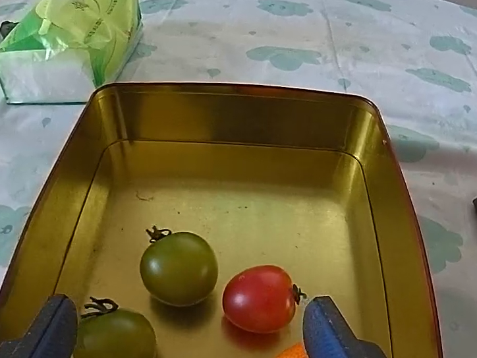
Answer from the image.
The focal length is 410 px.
To grasp the green tomato located at (177, 266), the gripper must open about 3.6 centimeters.
The green tomato located at (177, 266) is at a depth of 17.9 centimeters.
